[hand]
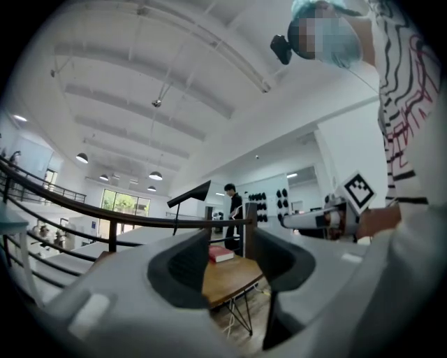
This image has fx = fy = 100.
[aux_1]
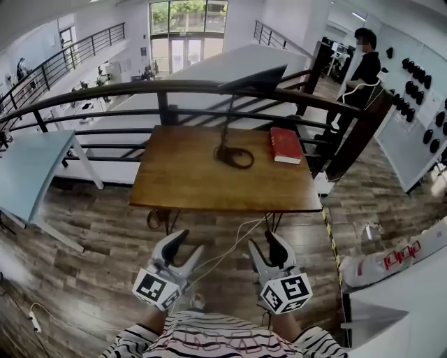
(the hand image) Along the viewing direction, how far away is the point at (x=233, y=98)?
2.41 m

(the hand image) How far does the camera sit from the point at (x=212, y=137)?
3.54 m

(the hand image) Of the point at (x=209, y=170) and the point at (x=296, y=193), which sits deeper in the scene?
the point at (x=296, y=193)

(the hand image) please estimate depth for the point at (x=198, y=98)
2.24 m

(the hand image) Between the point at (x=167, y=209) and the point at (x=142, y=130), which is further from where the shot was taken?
the point at (x=167, y=209)

